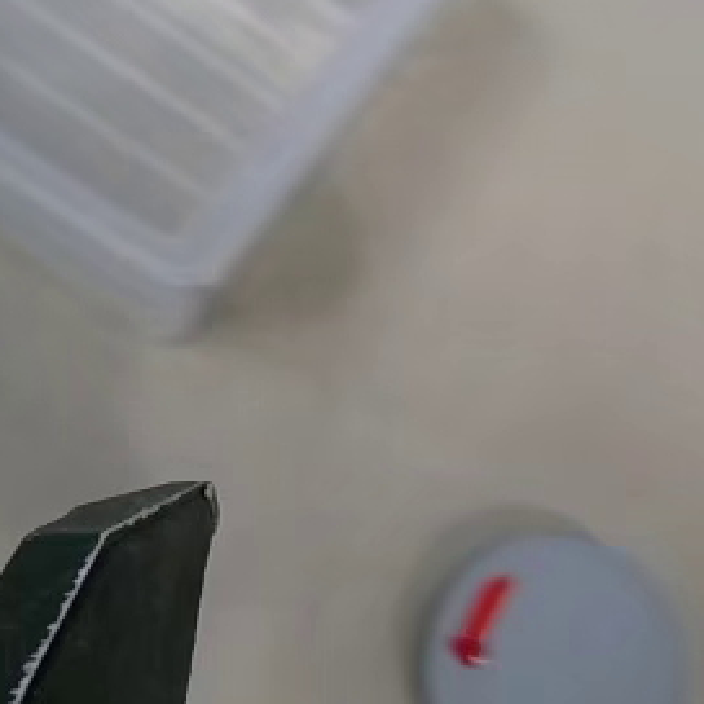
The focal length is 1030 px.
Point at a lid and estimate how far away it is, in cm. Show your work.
Pixel: (555, 669)
Edge pixels: (418, 672), (687, 672)
Size in the image = 687 - 418 = 269 px
True size ≈ 4.7 cm
Distance = focal length · true size / size in the image = 1030 · 4.7 / 269 = 18.0 cm
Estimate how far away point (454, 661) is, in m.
0.168
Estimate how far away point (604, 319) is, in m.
0.200
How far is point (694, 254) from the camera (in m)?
0.210
